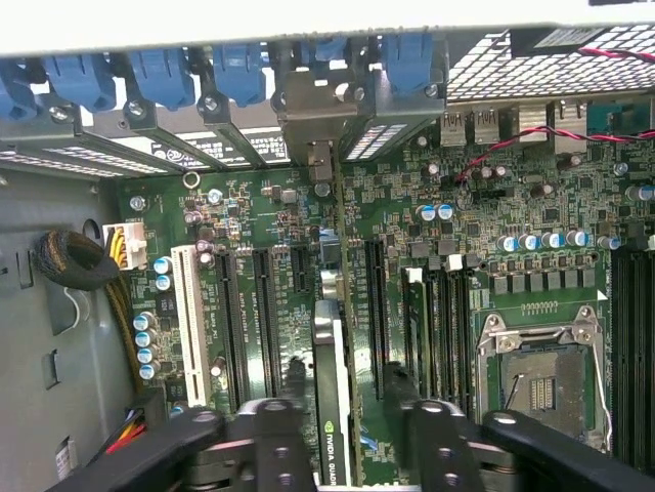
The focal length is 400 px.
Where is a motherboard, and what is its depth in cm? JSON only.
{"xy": [474, 281], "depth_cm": 23.0}
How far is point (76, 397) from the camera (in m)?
0.180
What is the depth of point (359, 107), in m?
0.112
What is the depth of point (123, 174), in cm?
19.8
